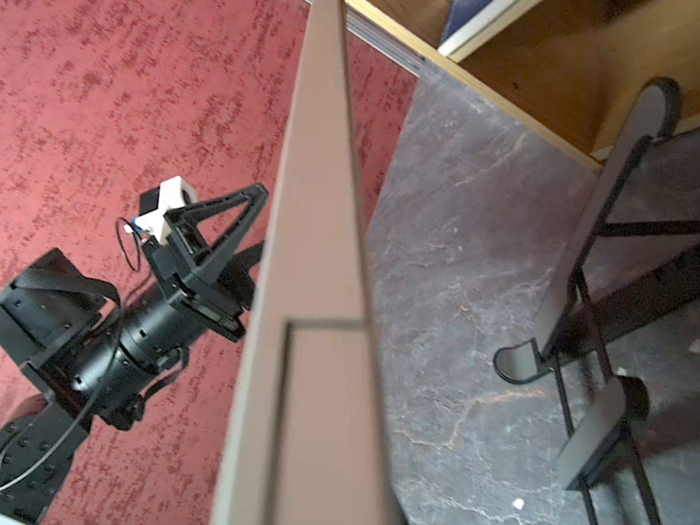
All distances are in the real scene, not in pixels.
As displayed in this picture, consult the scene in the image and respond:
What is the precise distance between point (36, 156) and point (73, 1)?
23.7 cm

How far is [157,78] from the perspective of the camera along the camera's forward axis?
732mm

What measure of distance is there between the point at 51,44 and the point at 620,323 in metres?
0.789

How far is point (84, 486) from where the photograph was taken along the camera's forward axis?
0.670m

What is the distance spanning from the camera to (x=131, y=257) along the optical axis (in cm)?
70.2

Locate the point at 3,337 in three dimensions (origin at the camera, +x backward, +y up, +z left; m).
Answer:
(-0.353, -0.053, 0.263)

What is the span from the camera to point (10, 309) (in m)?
0.353

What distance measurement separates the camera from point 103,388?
36.5 centimetres

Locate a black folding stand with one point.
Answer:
[602, 257]

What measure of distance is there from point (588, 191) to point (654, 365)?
0.505 feet

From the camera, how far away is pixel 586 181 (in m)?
0.436

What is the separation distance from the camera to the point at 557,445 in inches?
14.61

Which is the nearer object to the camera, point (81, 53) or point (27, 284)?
point (27, 284)

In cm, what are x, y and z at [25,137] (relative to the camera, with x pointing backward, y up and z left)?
(-65.2, 16.8, 46.9)

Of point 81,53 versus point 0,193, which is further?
point 81,53

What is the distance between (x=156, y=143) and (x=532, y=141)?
0.539 meters

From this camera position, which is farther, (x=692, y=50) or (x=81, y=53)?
(x=81, y=53)

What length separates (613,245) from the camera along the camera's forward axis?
391 mm
